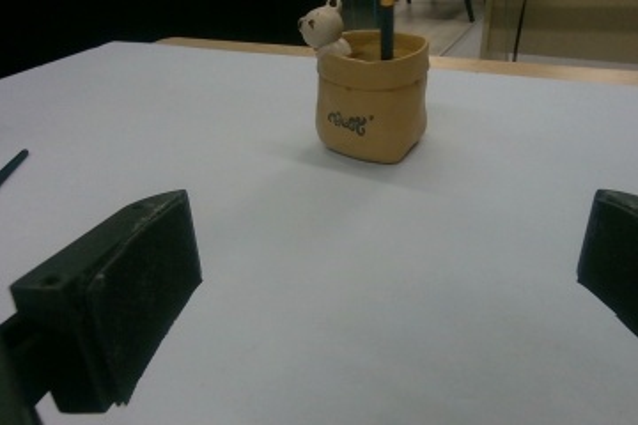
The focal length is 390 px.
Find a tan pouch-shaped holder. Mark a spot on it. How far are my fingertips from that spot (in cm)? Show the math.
Where the fingertips would meet: at (391, 234), depth ≈ 11.2 cm
Tan pouch-shaped holder: at (371, 94), depth ≈ 25.4 cm
Forward = object depth − fingertip depth = 25.4 − 11.2 = 14.2 cm
Right of the fingertips ≈ -0.2 cm
Down from the fingertips ≈ -8.4 cm
Straight-line distance = √(forward² + right² + down²) = √(14.2² + (-0.2)² + (-8.4)²) = 16.5 cm
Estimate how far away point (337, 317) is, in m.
0.184
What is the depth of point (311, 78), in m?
0.439
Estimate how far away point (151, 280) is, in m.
0.071
